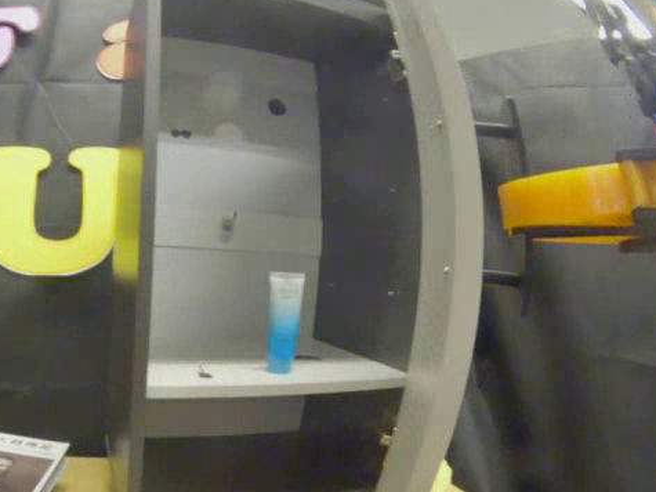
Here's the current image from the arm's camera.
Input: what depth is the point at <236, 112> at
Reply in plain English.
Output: The point at <236, 112> has a depth from the camera of 78.6 cm.
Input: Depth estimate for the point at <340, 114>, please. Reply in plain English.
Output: As far as I can tell, the point at <340, 114> is 79.8 cm from the camera.
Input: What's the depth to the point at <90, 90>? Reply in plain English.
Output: The camera's distance to the point at <90, 90> comes out to 87.5 cm.
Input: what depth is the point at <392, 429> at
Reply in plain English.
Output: In camera coordinates, the point at <392, 429> has a depth of 57.1 cm.
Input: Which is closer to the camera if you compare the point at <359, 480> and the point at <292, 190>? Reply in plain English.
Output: Between the point at <359, 480> and the point at <292, 190>, the lens is nearest to the point at <359, 480>.
